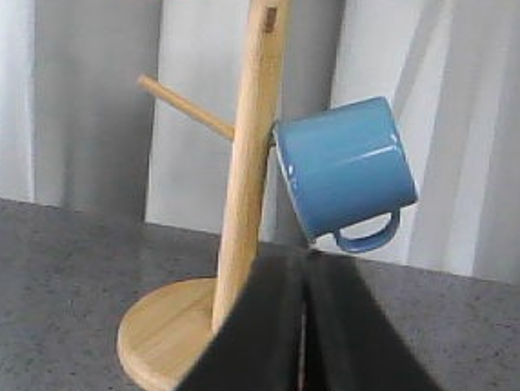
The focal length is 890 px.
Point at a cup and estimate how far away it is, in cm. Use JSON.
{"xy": [340, 157], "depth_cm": 49.2}
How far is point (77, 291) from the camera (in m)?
0.595
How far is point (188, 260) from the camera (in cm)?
65.5
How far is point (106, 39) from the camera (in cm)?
68.5
